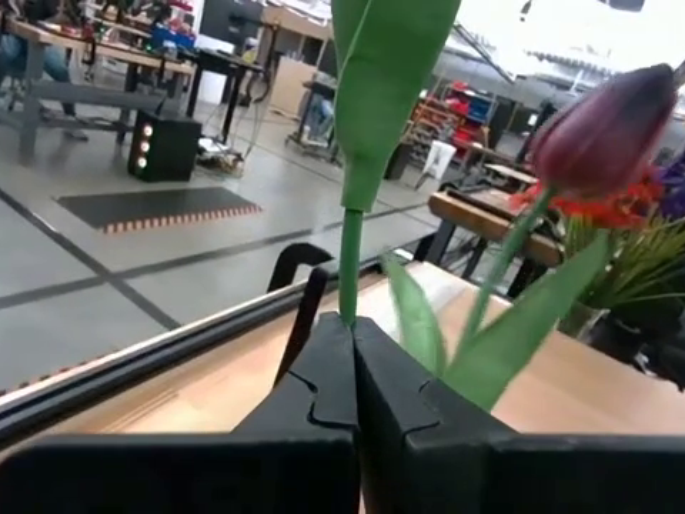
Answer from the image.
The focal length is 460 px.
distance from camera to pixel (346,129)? 0.098 m
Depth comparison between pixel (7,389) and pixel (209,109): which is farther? Pixel (209,109)
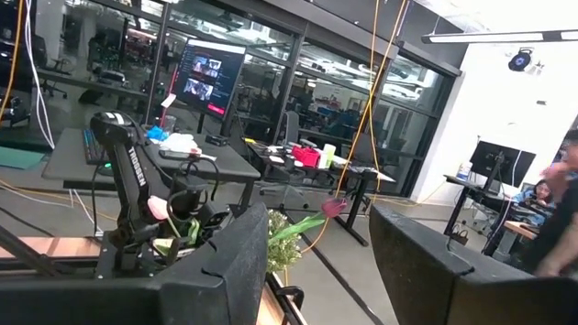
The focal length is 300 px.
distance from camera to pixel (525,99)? 4.601 m
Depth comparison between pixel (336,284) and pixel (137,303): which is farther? Pixel (336,284)
